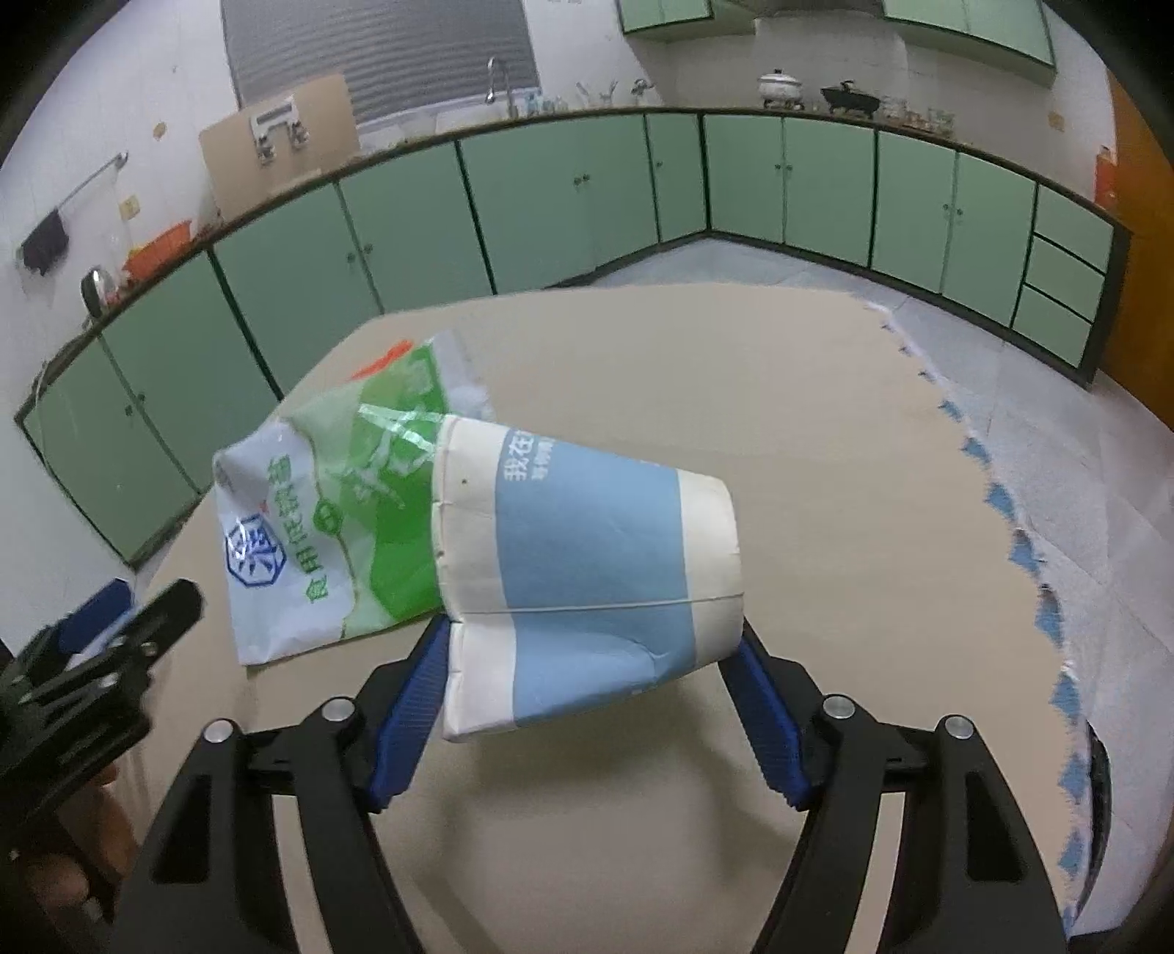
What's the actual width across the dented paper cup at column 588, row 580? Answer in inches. 2.8 inches.
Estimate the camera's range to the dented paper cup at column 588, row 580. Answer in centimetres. 10.0 centimetres.
